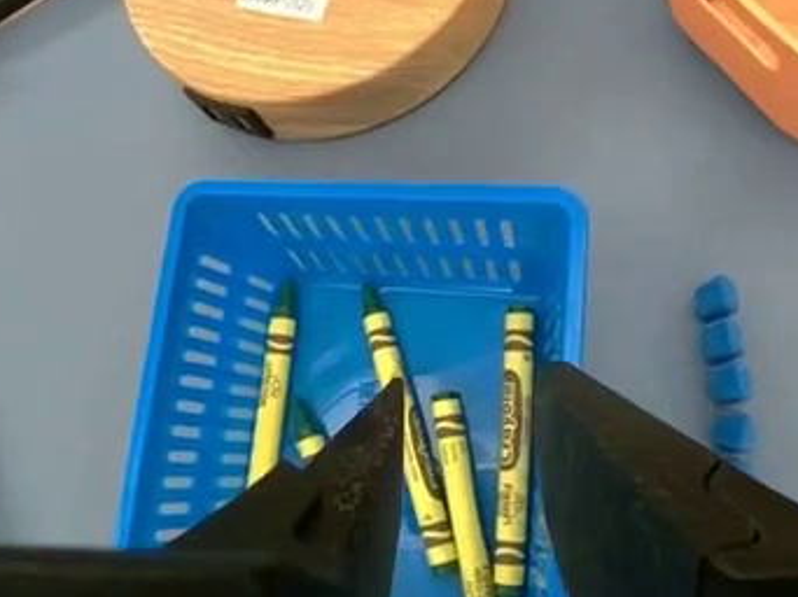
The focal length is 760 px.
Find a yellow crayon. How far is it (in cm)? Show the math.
Position in the image: (423, 479)
Opposite edges: (372, 290), (446, 570)
Span in pixels = sqrt((446 - 372)**2 + (570 - 290)**2) = 290 px
Real span ~ 8.7 cm
Depth = focal length * real span / span in pixels = 760 * 8.7 / 290 = 22.8 cm
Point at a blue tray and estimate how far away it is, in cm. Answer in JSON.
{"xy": [463, 250], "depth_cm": 21.6}
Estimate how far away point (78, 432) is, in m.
0.269
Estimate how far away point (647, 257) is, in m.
0.232
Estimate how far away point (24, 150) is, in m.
0.304
